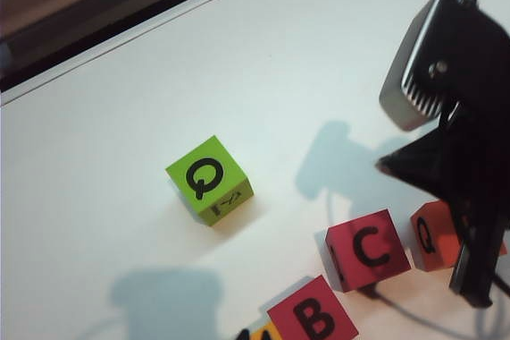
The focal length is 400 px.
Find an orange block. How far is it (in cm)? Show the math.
Pixel: (435, 233)
Edge pixels: (428, 202), (439, 268)
Apparent span = √((439 - 428)² + (268 - 202)²) = 67 px
Physical span ≈ 5.3 cm
Distance = focal length × physical span / apparent span = 400 × 5.3 / 67 = 31.6 cm
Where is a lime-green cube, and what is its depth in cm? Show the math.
Pixel: (211, 180)
Edge pixels: (190, 151), (232, 210)
Apparent span = √((232 - 190)² + (210 - 151)²) = 72 px
Physical span ≈ 6.5 cm
Distance = focal length × physical span / apparent span = 400 × 6.5 / 72 = 36.1 cm
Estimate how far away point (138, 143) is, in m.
0.409
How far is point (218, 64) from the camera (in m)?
0.434
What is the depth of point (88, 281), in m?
0.368
